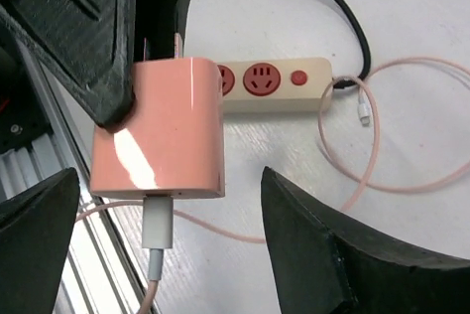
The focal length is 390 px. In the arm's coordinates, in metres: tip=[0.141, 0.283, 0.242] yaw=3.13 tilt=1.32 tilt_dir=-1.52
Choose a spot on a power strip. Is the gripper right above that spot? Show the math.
Power strip: pixel (278, 84)
Going straight down, the gripper lands at: (167, 178)
Gap right in the picture: about 0.049 m
Gap up in the picture: about 0.155 m
Picture right, in the arm's axes = (cos(yaw), sin(yaw)) = (cos(3.13), sin(3.13)) = (-1.000, 0.012)
Picture up, in the arm's axes = (-sin(yaw), cos(yaw)) = (-0.012, -1.000)
Move = gap right * picture right + gap up * picture up = 0.049 * (-1.000, 0.012) + 0.155 * (-0.012, -1.000) = (-0.051, -0.154) m
New position = tip + move = (0.141, 0.283) + (-0.051, -0.154) = (0.090, 0.129) m
Length of the move = sqrt((-0.051)^2 + (-0.154)^2) = 0.162 m
Lined up (within 0.02 m)? 0.162 >= 0.02, so no
